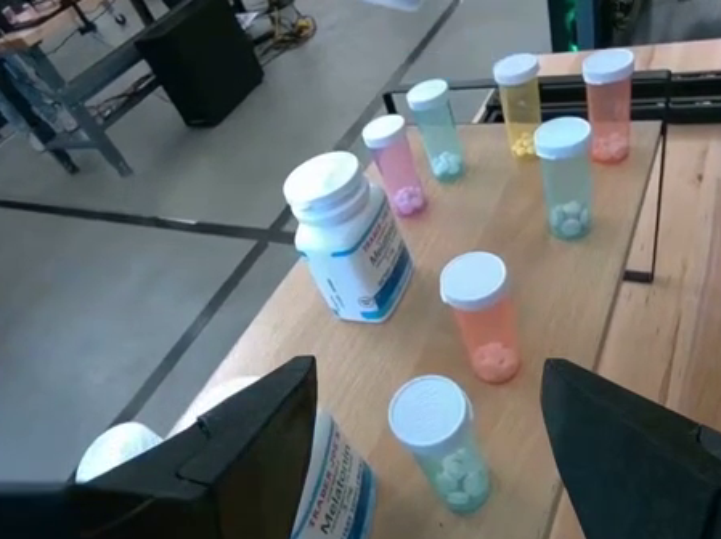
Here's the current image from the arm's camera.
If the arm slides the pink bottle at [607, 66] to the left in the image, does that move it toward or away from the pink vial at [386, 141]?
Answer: Toward
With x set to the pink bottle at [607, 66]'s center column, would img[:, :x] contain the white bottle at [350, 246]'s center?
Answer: Yes
